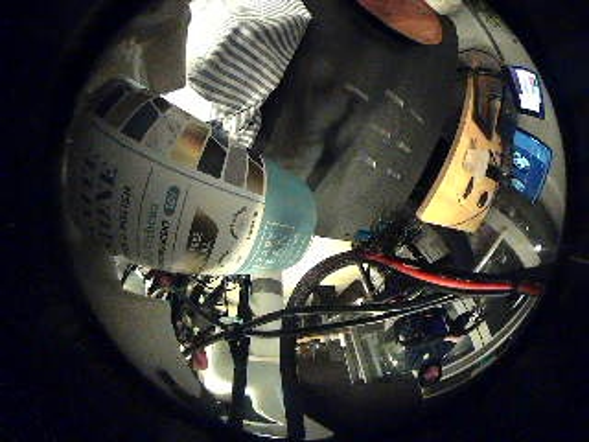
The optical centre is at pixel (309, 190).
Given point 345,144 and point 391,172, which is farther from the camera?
point 391,172

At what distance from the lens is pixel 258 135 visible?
22.2 cm

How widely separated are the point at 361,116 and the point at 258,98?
0.584 ft

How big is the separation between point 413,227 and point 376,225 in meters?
1.339

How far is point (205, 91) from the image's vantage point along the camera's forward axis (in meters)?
0.103

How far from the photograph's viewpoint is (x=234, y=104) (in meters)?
0.148

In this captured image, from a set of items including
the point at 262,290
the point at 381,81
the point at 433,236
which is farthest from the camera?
the point at 433,236

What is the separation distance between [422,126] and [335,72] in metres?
0.229

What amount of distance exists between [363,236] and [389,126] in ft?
0.958

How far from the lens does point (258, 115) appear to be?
0.187 meters

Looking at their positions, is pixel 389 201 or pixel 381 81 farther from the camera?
pixel 389 201

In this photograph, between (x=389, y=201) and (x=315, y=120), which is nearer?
(x=315, y=120)

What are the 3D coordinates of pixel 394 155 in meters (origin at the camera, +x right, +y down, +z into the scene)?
(0.177, -0.066, 0.274)

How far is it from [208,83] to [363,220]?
15.30 inches

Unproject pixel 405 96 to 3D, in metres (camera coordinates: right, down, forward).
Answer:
(0.192, -0.185, 0.222)

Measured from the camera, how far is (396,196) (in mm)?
323

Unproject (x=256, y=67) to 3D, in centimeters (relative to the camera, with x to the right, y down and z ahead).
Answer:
(-7.1, -14.8, 13.1)

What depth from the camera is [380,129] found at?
9.72 inches

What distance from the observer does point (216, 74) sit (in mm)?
102

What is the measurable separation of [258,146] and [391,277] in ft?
3.063

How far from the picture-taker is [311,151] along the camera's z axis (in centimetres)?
24.8

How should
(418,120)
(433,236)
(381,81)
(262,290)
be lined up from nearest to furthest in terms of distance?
1. (381,81)
2. (418,120)
3. (262,290)
4. (433,236)

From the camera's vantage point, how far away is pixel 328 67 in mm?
188
